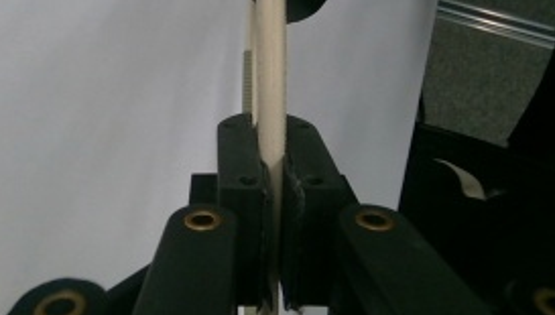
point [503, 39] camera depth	1227 millimeters.
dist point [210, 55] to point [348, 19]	92 millimeters.
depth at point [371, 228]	74 millimeters.
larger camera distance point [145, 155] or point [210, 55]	Point [210, 55].
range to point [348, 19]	279 millimeters.
